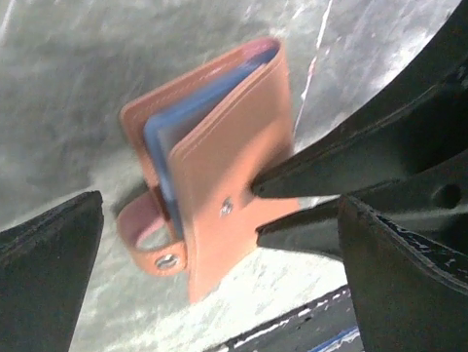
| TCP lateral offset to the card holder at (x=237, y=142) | Right: 0.7 centimeters |
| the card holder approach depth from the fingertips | 2.8 centimeters |
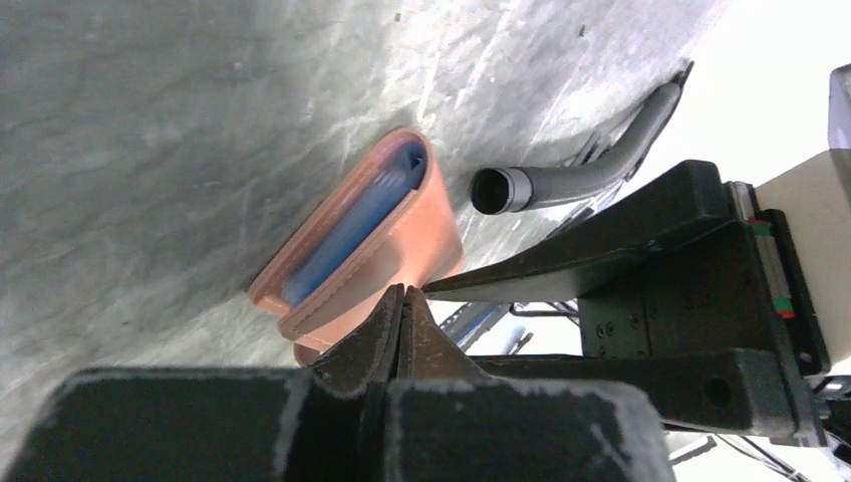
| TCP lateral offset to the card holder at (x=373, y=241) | Left: 1.0 centimeters |
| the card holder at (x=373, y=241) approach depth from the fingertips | 0.8 centimeters |
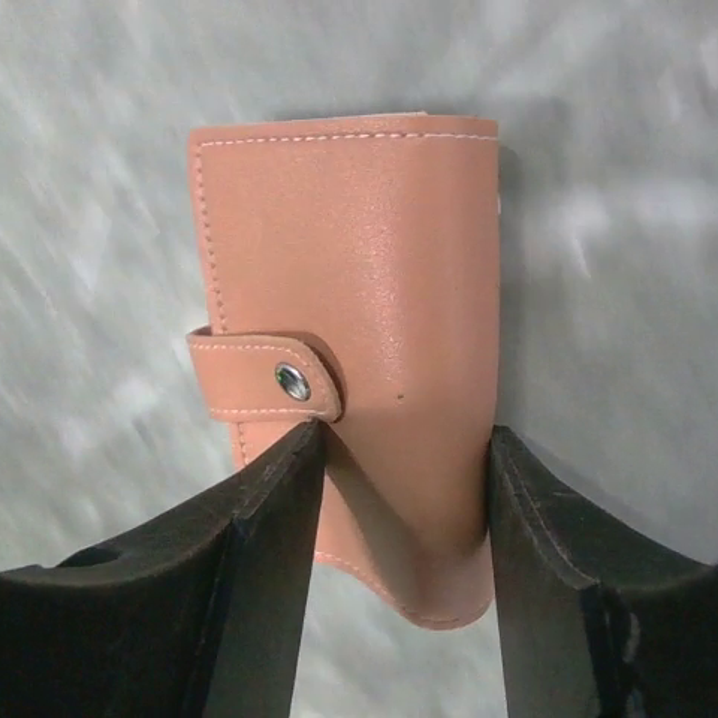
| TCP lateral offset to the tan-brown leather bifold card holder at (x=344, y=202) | Left: 1.1 centimeters |
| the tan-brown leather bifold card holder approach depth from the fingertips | 2.4 centimeters |
